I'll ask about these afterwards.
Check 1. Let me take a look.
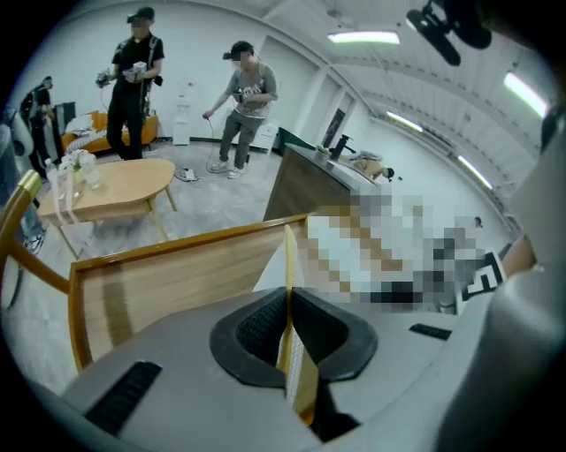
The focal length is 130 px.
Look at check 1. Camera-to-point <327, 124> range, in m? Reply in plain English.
Point <327, 124> sits about 3.31 m away.
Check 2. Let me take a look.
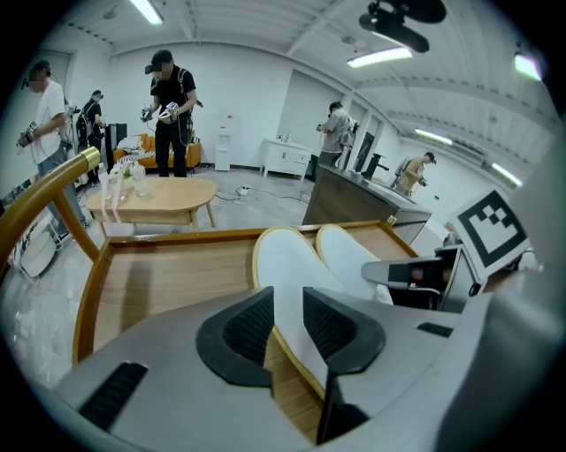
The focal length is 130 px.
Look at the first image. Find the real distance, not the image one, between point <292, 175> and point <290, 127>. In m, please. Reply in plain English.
Roughly 3.30 m in a straight line.
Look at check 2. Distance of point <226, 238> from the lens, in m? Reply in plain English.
Roughly 0.19 m.
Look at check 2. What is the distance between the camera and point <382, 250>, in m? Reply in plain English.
Somewhere near 0.28 m.
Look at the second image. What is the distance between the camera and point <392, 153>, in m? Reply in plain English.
Maybe 3.76 m.
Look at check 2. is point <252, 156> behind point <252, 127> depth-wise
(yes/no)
yes
